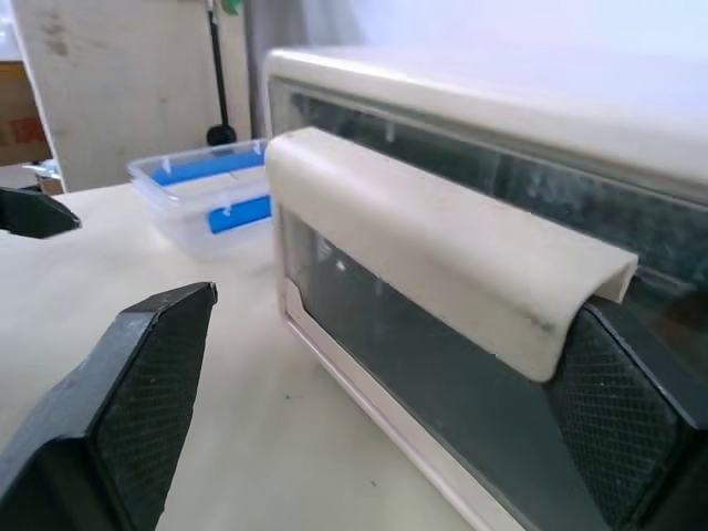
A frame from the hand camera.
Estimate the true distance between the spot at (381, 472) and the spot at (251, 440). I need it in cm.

7.4

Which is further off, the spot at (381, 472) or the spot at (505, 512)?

spot at (381, 472)

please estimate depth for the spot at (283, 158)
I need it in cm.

16.0

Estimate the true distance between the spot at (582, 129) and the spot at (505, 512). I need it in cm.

14.1

